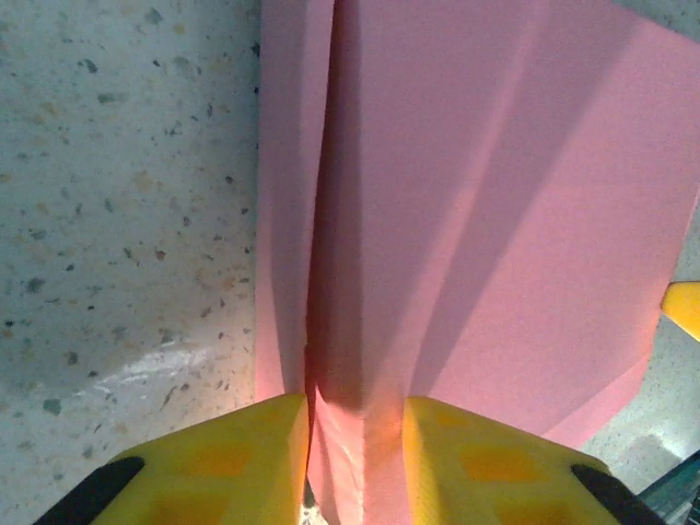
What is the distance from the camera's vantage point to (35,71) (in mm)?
76

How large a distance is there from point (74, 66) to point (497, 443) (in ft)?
0.331

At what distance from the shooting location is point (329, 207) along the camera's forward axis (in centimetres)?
9.7

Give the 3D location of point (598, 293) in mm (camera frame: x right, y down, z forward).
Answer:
(102, 13, 173)

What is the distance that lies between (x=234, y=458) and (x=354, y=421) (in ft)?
0.132

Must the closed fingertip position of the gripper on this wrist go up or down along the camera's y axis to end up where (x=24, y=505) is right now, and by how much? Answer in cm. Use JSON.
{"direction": "down", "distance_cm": 2.2}

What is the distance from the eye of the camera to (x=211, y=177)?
0.324ft

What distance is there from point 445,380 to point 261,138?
89mm

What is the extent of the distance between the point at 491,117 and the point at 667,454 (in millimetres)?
504

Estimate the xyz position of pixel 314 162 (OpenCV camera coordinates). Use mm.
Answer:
(-7, -21, 89)

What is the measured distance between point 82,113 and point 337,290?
0.207 ft

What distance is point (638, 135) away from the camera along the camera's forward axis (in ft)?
0.547

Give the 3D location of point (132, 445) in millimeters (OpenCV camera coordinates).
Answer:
(-55, 47, 107)

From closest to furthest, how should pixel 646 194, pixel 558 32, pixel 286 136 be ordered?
pixel 286 136, pixel 558 32, pixel 646 194

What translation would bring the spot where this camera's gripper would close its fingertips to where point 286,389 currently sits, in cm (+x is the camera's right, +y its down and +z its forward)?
(-1.7, -0.3, 0.9)

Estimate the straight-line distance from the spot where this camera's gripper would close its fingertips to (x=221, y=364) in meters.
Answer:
0.042

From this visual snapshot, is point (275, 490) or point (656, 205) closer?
point (275, 490)

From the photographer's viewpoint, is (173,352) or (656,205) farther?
(656,205)

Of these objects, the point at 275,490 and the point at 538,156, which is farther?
the point at 538,156

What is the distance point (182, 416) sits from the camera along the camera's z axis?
0.112 meters

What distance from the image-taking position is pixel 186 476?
6.1 centimetres

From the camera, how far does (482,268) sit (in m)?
0.132

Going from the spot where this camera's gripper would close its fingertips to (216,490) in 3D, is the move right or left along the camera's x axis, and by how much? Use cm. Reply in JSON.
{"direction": "left", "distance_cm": 2.0}

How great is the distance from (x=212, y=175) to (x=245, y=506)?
0.232 feet

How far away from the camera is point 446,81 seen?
0.362 feet

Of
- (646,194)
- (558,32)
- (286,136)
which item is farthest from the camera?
(646,194)

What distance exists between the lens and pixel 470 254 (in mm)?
128
